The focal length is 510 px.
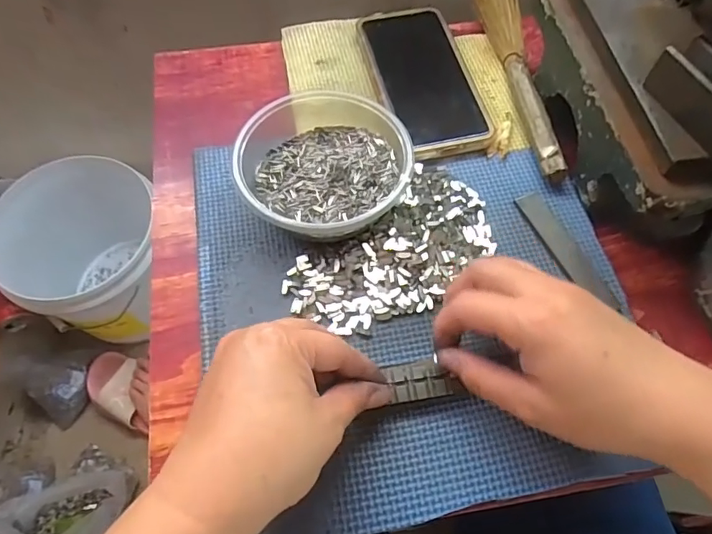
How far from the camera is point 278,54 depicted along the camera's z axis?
17.82 inches

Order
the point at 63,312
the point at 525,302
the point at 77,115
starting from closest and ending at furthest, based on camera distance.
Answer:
the point at 525,302 → the point at 77,115 → the point at 63,312

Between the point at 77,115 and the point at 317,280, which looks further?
the point at 77,115

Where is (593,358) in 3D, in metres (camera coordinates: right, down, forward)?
(0.105, 0.040, 0.224)

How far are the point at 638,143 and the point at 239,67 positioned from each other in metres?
0.324

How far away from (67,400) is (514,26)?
35.56 inches

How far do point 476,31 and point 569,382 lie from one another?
361mm

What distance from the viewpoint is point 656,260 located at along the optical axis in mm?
366

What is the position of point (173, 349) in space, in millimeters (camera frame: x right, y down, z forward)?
(-118, 53, 327)

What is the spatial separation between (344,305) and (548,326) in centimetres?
13.3

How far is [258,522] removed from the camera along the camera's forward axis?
20.6 cm

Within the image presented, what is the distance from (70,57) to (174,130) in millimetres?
379

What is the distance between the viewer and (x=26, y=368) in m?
0.896

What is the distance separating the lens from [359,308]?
0.323m

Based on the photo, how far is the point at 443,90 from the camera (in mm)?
403

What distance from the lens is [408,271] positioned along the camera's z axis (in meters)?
0.331

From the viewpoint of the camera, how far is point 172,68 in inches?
17.56

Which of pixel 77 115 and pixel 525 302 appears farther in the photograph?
pixel 77 115

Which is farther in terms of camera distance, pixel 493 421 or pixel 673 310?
pixel 673 310

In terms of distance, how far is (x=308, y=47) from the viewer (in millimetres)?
444

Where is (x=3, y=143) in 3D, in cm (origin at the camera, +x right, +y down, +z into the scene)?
(-58.0, -20.4, 83.6)

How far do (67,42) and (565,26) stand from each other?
611mm

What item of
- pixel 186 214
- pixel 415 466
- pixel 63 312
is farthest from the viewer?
pixel 63 312
